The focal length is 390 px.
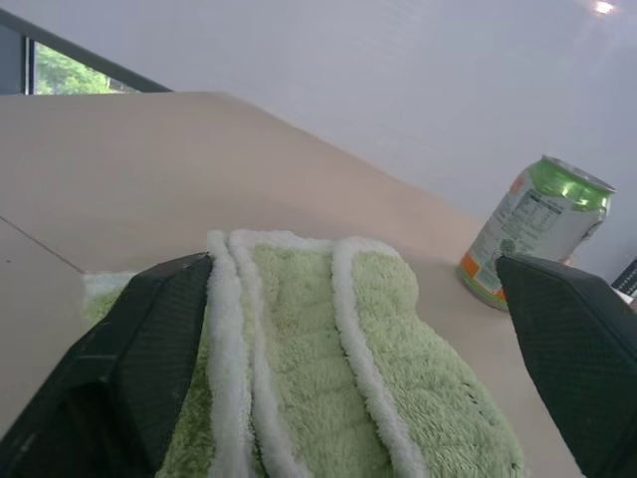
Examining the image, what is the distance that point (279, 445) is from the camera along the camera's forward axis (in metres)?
0.08

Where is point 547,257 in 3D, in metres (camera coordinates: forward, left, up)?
(0.275, -0.161, -0.012)

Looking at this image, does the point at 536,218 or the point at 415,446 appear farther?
the point at 536,218

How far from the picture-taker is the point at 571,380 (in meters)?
0.07

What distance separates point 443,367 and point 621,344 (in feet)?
0.22

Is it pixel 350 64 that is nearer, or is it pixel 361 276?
pixel 361 276

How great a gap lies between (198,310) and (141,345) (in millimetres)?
22

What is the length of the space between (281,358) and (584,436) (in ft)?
0.23

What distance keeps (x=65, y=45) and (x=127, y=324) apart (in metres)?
0.87

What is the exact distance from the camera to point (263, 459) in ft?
0.27

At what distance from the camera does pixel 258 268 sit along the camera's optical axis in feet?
0.40

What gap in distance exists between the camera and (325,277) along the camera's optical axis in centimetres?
14.0

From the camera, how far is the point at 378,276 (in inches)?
5.71

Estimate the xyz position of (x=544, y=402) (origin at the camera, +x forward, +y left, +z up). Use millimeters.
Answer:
(79, -46, -33)

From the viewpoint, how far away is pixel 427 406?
109 mm

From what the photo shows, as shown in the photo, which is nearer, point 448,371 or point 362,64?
point 448,371

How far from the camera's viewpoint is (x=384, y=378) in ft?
0.37

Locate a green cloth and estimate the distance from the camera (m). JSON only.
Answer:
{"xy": [328, 369], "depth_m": 0.111}
